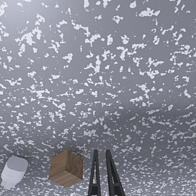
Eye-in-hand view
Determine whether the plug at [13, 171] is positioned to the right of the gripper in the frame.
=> nope
